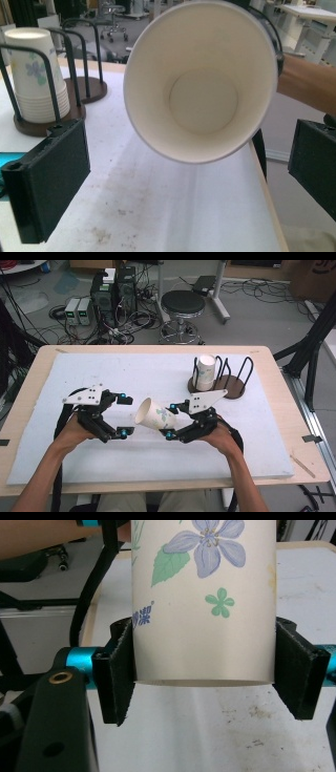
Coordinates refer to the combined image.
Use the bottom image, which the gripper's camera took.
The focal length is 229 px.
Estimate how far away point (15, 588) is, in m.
1.52
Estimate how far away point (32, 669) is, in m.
1.05
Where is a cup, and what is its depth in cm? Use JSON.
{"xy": [204, 599], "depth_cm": 7.9}
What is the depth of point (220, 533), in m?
0.08
